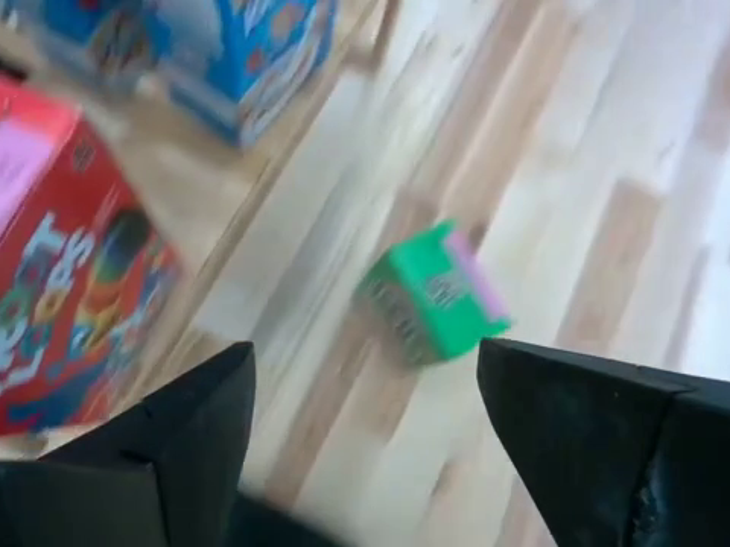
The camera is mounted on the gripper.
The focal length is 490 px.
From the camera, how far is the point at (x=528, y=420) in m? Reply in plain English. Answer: Roughly 0.087 metres.
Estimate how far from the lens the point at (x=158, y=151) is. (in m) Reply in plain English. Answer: It's roughly 0.224 metres from the lens.
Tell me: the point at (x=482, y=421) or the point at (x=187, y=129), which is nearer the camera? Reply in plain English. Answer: The point at (x=187, y=129).
